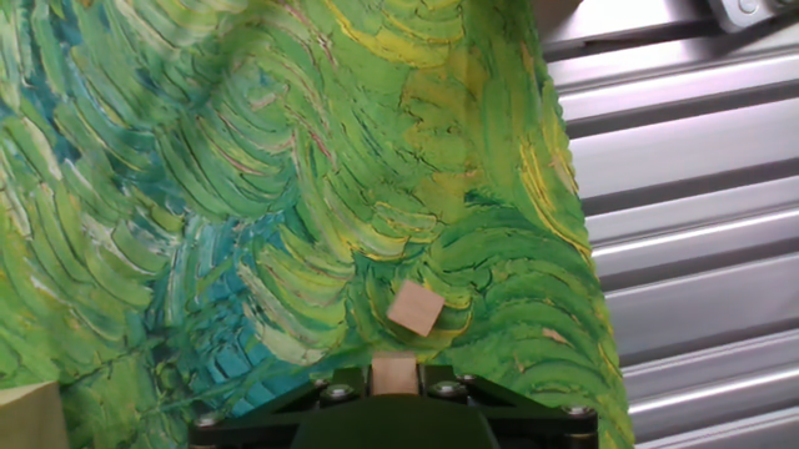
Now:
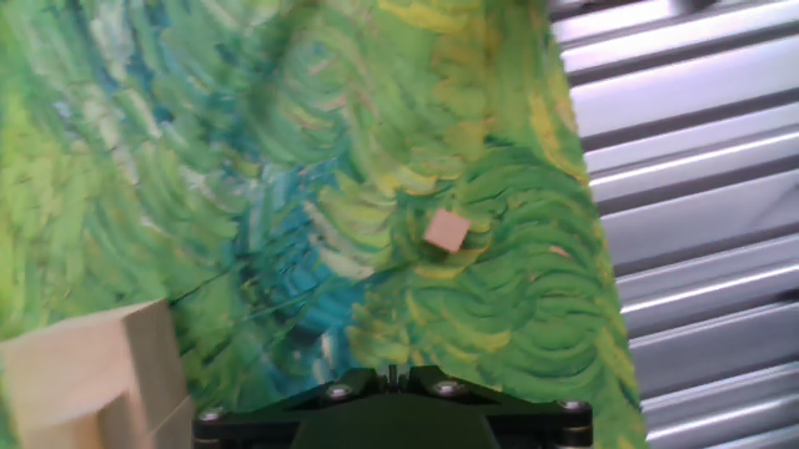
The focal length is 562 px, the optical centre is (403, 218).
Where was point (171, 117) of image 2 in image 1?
[76, 154]
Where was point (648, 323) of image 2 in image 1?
[655, 426]
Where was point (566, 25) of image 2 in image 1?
[563, 66]
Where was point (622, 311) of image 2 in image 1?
[624, 410]
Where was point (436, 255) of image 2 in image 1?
[402, 335]
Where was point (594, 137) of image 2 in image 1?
[594, 200]
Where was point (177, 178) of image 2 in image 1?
[78, 230]
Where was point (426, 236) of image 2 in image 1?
[390, 311]
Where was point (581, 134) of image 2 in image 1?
[580, 194]
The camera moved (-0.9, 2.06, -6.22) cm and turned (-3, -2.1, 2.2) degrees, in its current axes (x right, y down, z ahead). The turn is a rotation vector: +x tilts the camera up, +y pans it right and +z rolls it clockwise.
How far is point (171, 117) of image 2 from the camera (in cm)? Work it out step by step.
Same point in image 1: (76, 154)
Lens distortion: small
Without the rotation = (76, 154) rotated by (3, 2.1, -2.2) degrees = (98, 138)
Shift in x = 98 − 171 = -73 px
Pixels from centre = 98 − 403 = -305 px
Depth = (focal length × move right − pixels from centre × move ahead) ÷ shift = (562 × (-0.9) − (-305) × (-6.22)) ÷ (-73) = (-505.8 − 1897.1) ÷ (-73) = -2402.9 ÷ (-73) = 32.9 cm
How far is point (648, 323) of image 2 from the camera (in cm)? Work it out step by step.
Same point in image 1: (655, 426)
Lens distortion: small
Without the rotation = (655, 426) rotated by (3, 2.1, -2.2) degrees = (683, 386)
Shift in y = 386 − 323 = 63 px
Pixels from centre = 386 − 218 = 168 px
Depth = (focal length × move down − pixels from centre × move ahead) ÷ shift = (562 × 2.06 − 168 × (-6.22)) ÷ 63 = (1157.72 − (-1044.96)) ÷ 63 = 2202.68 ÷ 63 = 35.0 cm
